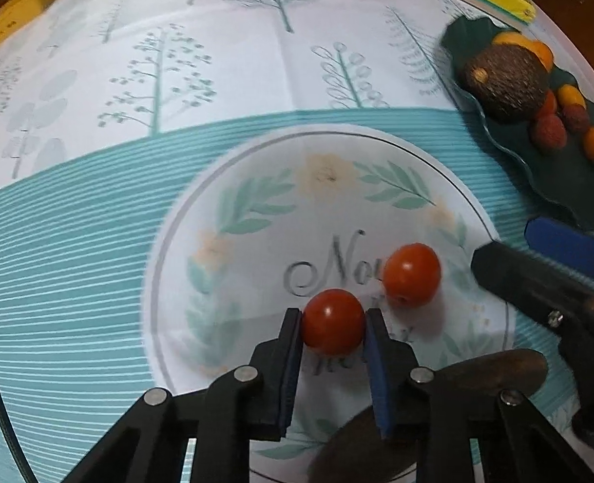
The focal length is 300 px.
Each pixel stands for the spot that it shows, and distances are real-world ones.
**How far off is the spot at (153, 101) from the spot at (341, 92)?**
12.2 cm.

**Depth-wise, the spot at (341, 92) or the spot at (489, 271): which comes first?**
The spot at (489, 271).

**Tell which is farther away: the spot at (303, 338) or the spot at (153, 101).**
The spot at (153, 101).

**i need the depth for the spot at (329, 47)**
18.6 cm.

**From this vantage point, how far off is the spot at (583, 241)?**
8.7 cm.

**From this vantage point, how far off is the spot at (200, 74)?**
17.0 cm.

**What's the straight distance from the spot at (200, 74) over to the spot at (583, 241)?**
23.7 cm.

